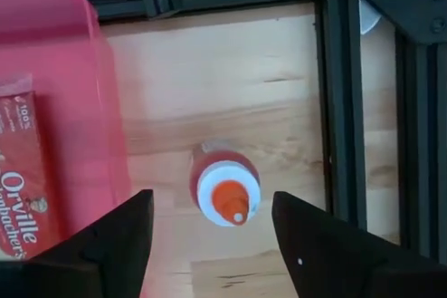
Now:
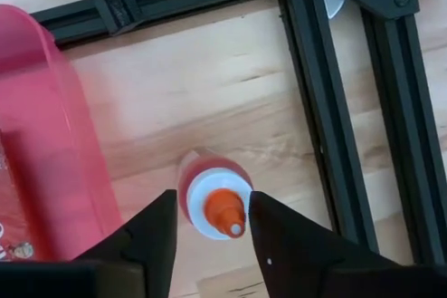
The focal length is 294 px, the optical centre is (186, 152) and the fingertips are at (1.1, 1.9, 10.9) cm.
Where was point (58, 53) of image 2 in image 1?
[98, 29]
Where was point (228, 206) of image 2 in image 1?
[235, 197]
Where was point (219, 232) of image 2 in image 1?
[223, 219]
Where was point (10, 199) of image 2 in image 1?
[33, 156]
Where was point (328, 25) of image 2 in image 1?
[359, 39]
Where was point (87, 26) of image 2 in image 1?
[128, 7]
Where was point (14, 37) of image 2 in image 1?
[61, 8]
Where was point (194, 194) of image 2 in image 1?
[204, 181]
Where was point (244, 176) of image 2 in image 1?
[254, 172]
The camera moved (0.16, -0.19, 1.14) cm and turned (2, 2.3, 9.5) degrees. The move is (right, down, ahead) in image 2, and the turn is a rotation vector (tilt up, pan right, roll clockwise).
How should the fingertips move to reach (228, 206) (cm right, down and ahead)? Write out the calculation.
Match in image 1: (235, 197)
Lens distortion: small
Corrected for the turn = (235, 197) rotated by (-2, -2.3, -9.5) degrees = (231, 199)
Disparity in y = 199 - 206 = -7 px, too small to triangulate
Estimated depth ≈ 10.5 cm
Right of the camera = (x - centre x) × depth / focal length = (228 - 186) × 10.5 / 294 = 1.5 cm
Down from the camera = (y - centre y) × depth / focal length = (206 - 152) × 10.5 / 294 = 1.9 cm
From the fingertips = (right, down, depth) - fingertips = (1.5, 1.9, 10.5) - (1.1, 1.9, 10.9) = (0.4, 0.0, -0.4) cm
Between the fingers? yes
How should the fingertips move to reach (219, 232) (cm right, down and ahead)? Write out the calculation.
Match in image 1: (223, 219)
Lens distortion: small
Corrected for the turn = (223, 219) rotated by (-2, -2.3, -9.5) degrees = (223, 223)
Disparity in y = 223 - 232 = -9 px, too small to triangulate
Estimated depth ≈ 11.1 cm
Right of the camera = (x - centre x) × depth / focal length = (219 - 186) × 11.1 / 294 = 1.2 cm
Down from the camera = (y - centre y) × depth / focal length = (232 - 152) × 11.1 / 294 = 3.0 cm
From the fingertips = (right, down, depth) - fingertips = (1.2, 3.0, 11.1) - (1.1, 1.9, 10.9) = (0.1, 1.1, 0.2) cm
Between the fingers? maybe
